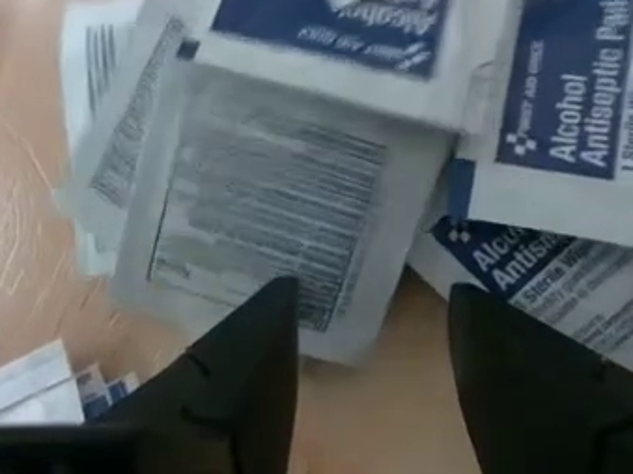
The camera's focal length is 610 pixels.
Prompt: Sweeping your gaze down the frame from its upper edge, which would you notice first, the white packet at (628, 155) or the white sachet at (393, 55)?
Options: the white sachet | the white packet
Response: the white sachet

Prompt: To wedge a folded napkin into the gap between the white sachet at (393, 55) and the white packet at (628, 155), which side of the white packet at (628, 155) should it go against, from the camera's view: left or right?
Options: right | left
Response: left

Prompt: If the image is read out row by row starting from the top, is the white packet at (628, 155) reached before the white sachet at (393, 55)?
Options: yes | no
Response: no

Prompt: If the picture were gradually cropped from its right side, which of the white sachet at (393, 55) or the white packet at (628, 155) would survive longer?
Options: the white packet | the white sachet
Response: the white sachet

